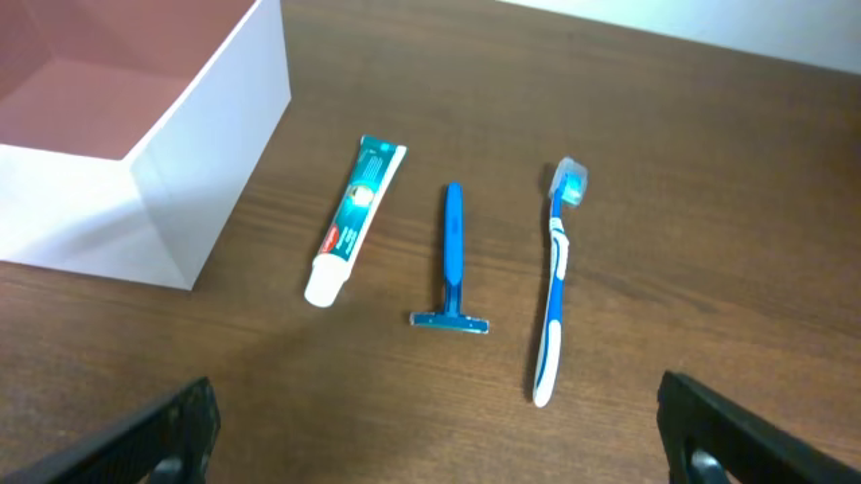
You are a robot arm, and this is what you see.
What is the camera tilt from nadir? 39°
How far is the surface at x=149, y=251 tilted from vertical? 1°
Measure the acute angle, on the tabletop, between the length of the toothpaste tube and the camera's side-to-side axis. 82°
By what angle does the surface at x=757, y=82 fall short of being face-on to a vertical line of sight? 0°
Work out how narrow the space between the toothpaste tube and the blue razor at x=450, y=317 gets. 1.5 inches
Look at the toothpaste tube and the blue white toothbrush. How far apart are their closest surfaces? 4.3 inches
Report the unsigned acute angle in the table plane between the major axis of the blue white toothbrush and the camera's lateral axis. 71°
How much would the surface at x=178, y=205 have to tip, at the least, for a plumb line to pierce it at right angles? 88°
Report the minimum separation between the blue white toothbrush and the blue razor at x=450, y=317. 1.1 inches
